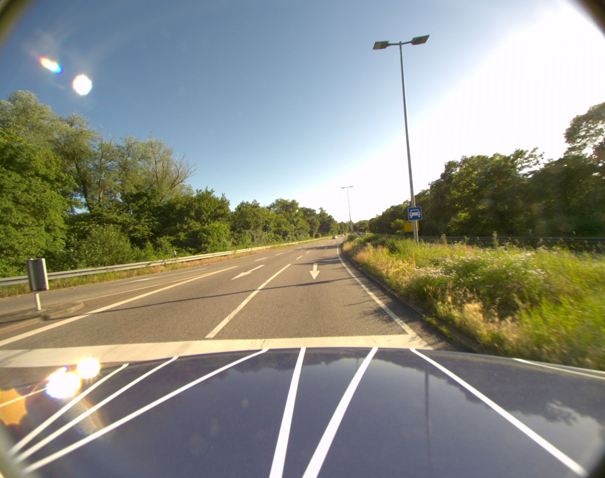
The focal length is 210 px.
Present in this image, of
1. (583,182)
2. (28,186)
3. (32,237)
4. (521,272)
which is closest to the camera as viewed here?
(521,272)

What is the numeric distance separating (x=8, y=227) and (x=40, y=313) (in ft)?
43.6

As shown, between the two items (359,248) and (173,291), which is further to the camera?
(359,248)

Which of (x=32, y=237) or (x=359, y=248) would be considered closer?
(x=359, y=248)

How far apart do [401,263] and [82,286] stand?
14.5 m

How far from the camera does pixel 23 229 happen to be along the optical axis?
1497 cm

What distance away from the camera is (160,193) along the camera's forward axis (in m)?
28.5

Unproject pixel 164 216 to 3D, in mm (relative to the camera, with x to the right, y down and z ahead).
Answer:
(-21525, -3919, 32784)

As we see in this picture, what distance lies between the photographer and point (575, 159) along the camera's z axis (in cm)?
3370

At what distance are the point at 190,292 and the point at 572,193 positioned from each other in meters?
55.8

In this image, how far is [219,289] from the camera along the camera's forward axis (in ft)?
24.0

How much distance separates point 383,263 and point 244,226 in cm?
2900

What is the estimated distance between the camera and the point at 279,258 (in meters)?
18.4

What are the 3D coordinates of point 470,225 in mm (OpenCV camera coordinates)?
(20377, -1903, 25951)

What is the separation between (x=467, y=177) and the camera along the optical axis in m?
22.1

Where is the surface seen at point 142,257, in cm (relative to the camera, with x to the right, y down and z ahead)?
(-1287, 127, 1697)

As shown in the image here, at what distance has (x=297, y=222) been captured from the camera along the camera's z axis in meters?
66.7

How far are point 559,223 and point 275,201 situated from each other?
191 feet

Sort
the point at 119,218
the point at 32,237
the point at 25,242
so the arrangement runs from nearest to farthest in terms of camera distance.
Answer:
the point at 25,242 < the point at 32,237 < the point at 119,218

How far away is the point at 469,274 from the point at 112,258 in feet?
75.0

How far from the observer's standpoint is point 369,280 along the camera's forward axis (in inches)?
309

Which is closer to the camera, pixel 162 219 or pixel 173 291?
pixel 173 291

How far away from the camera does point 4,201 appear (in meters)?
12.6
